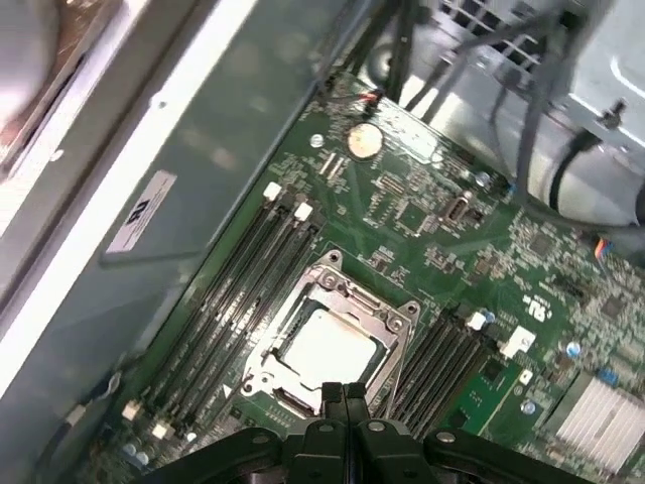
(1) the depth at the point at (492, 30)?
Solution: Around 9.0 in.
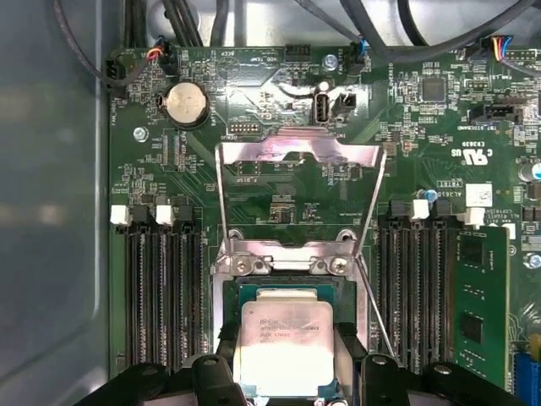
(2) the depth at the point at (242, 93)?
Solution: Around 6.6 in.
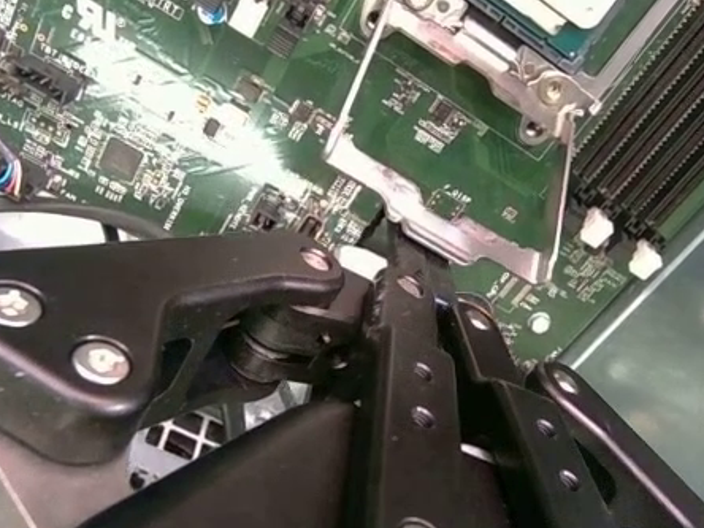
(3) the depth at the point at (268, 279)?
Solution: Around 4.0 in.
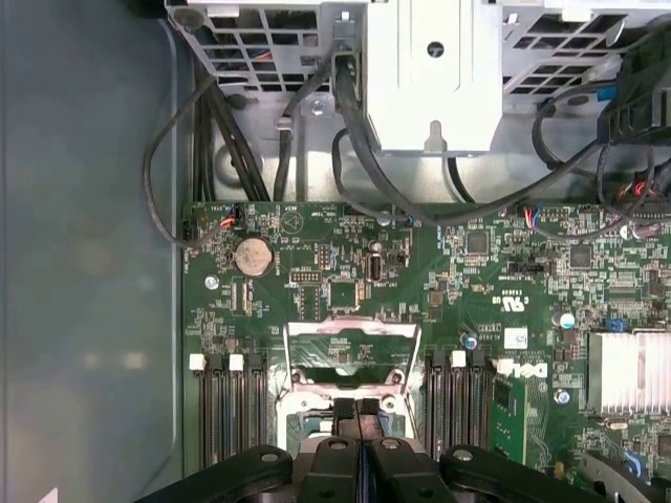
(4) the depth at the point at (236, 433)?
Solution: Around 8.9 in.
